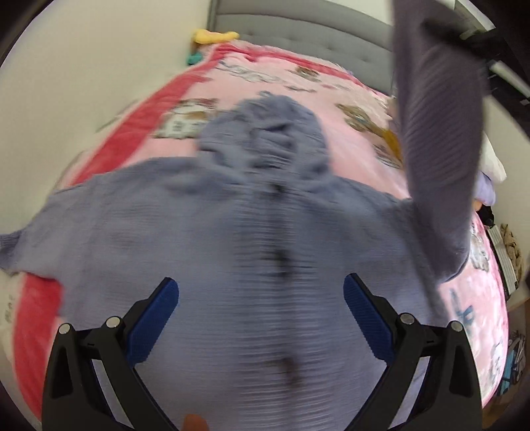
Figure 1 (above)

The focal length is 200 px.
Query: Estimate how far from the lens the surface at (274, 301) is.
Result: 211 millimeters.
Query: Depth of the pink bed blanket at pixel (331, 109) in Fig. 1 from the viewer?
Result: 603 millimeters.
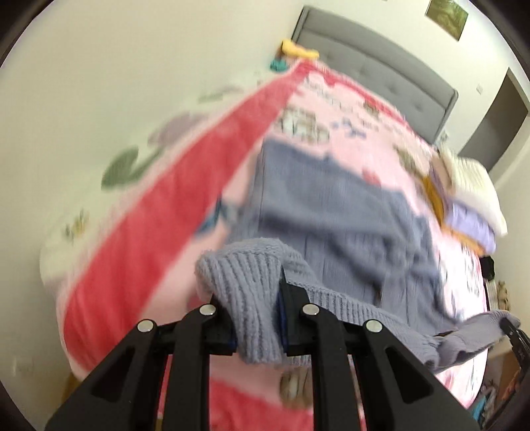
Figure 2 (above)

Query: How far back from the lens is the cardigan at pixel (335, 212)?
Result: 350 millimeters.
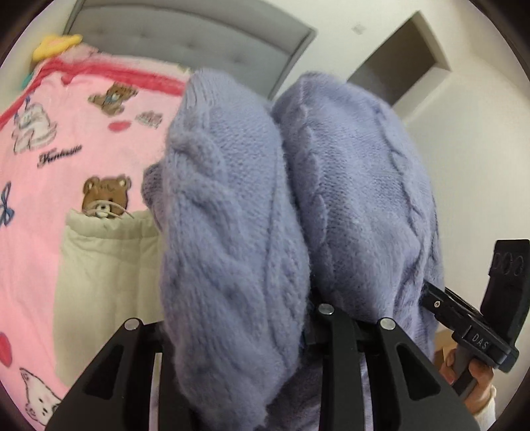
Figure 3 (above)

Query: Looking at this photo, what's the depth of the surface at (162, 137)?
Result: 573 millimeters.
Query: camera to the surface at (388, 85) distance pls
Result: 2003 millimeters.
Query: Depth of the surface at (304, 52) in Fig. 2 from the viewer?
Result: 1044 millimeters.
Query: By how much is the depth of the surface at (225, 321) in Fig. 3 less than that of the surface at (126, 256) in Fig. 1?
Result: 156 millimeters.
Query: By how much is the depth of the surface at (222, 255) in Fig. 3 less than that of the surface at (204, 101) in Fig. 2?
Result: 592 millimeters.
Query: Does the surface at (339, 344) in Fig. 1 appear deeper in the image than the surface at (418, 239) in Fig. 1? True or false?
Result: False.
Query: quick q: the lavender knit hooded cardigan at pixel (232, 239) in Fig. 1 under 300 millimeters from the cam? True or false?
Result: True.
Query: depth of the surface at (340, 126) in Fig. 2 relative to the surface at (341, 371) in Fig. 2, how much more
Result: 646 millimeters.
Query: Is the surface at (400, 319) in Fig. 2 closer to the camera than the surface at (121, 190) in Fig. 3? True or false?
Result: True.
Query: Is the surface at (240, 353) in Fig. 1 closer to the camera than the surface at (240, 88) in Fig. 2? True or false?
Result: True.
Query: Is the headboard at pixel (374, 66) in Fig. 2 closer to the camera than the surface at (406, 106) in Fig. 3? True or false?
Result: True.
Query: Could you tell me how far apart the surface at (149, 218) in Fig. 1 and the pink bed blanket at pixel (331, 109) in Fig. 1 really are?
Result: 659 millimeters.
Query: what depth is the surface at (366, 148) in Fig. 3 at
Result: 102 millimeters.
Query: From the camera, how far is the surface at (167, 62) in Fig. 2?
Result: 400 millimeters.
